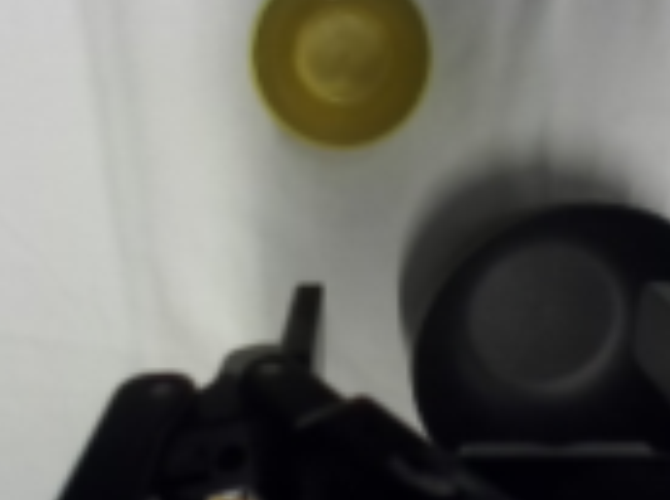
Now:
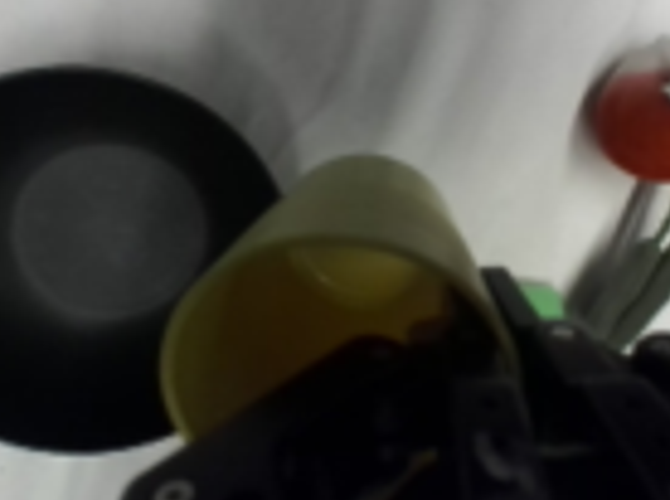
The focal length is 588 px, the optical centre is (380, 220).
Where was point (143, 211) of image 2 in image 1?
[557, 296]
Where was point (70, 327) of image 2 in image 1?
[525, 401]
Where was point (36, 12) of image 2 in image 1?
[447, 168]
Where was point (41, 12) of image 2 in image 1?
[450, 167]
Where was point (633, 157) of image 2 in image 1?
out of view
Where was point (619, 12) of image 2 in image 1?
out of view
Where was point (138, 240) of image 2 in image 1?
[558, 320]
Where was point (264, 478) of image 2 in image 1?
on the gripper
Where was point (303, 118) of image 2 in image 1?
out of view
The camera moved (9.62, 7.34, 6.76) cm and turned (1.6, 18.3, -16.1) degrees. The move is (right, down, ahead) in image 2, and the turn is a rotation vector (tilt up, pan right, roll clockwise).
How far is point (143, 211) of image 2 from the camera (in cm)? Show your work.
Match in image 1: (557, 296)
Lens distortion: small
With the camera's turn undone = (557, 296) rotated by (-1.6, -18.3, 16.1) degrees = (338, 328)
Shift in x = 338 - 143 = 195 px
Pixels from centre = 338 - 380 = -42 px
Depth = (focal length · move right - pixels from centre · move ahead) / shift = (588 · 9.62 - (-42) · 6.76) / 195 = (5656.56 - (-283.92)) / 195 = 5940.48 / 195 = 30.5 cm
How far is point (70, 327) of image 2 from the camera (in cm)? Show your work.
Match in image 1: (525, 401)
Lens distortion: small
With the camera's turn undone = (525, 401) rotated by (-1.6, -18.3, 16.1) degrees = (279, 423)
Shift in x = 279 - 70 = 209 px
Pixels from centre = 279 - 380 = -101 px
Depth = (focal length · move right - pixels from centre · move ahead) / shift = (588 · 9.62 - (-101) · 6.76) / 209 = (5656.56 - (-682.76)) / 209 = 6339.32 / 209 = 30.3 cm
